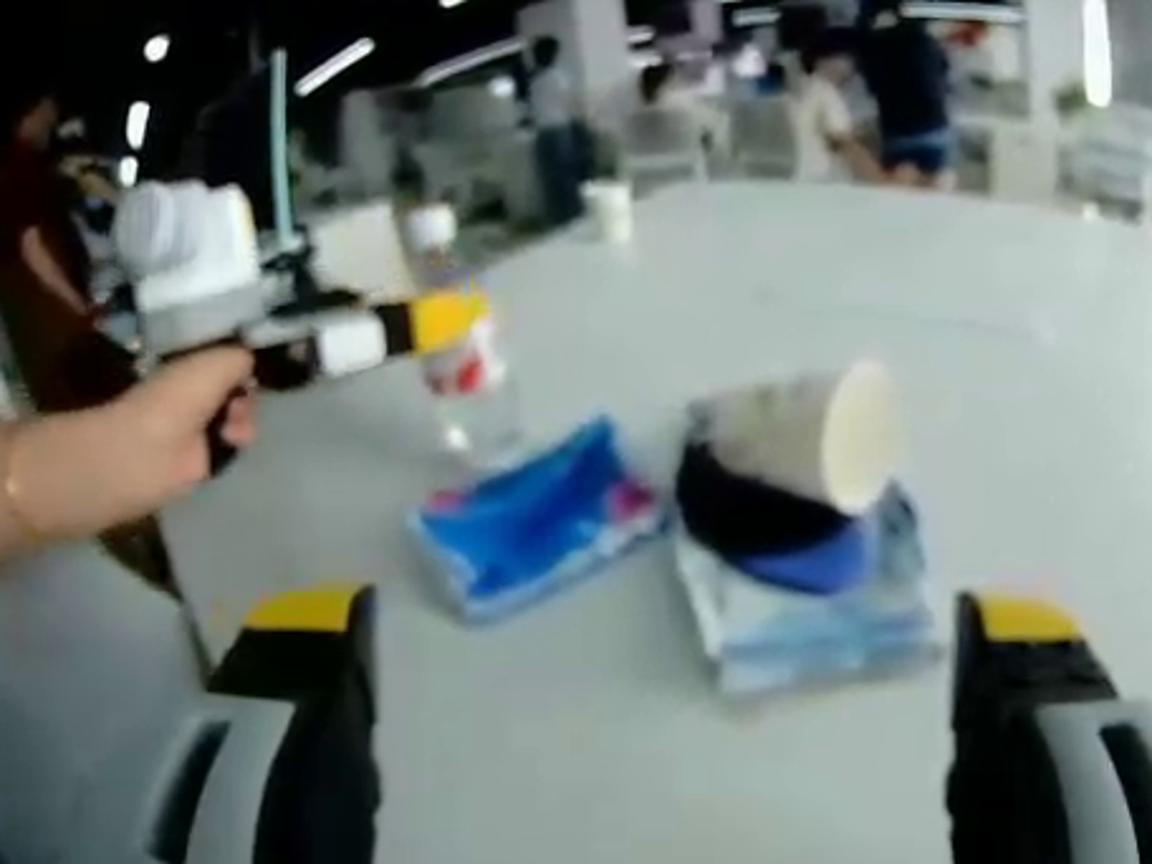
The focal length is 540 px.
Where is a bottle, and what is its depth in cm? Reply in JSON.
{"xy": [471, 375], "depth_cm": 30.6}
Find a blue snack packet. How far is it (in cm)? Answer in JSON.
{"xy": [541, 514], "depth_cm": 28.5}
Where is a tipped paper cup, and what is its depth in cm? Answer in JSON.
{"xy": [794, 435], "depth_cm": 23.3}
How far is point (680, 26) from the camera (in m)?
3.036
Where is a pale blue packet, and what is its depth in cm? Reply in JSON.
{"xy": [807, 615], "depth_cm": 21.9}
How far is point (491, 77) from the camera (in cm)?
465.9
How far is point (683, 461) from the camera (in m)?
0.309
